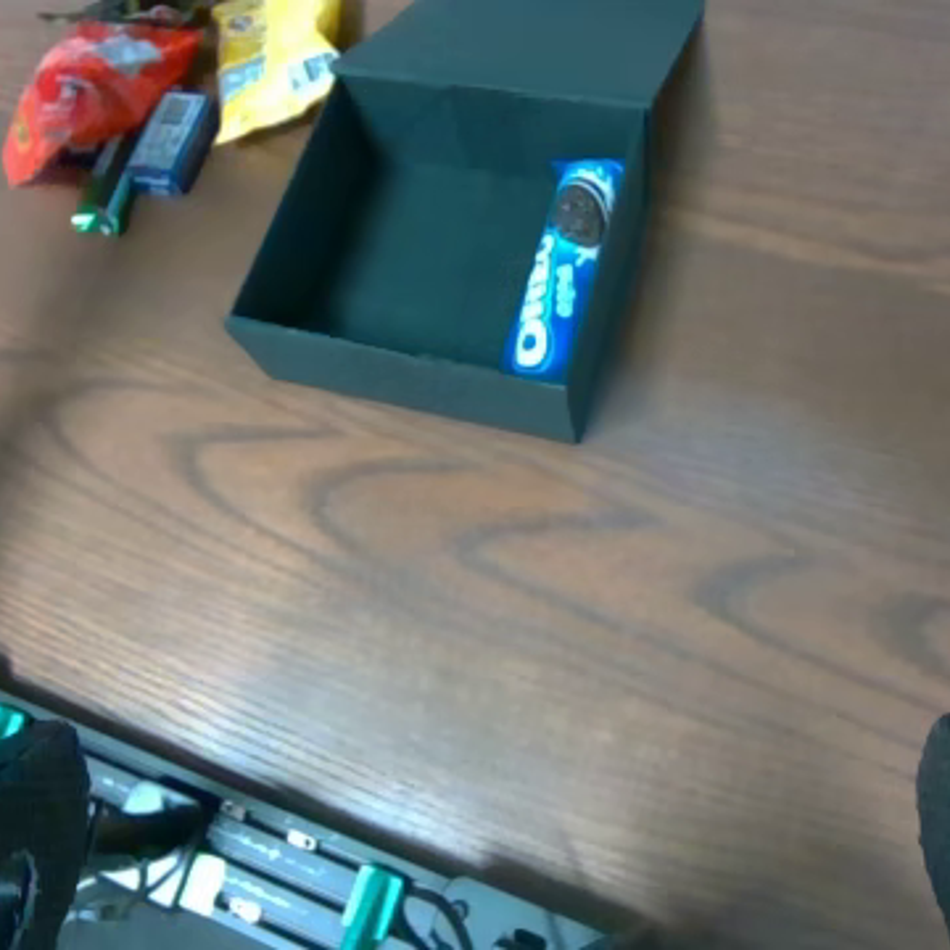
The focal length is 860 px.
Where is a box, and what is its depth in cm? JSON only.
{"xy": [494, 88], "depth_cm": 49.9}
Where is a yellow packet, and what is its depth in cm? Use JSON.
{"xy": [278, 54], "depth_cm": 58.9}
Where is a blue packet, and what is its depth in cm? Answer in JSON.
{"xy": [589, 180], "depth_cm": 50.5}
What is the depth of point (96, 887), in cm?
43.9
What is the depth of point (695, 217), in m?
0.539
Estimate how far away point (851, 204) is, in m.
0.525
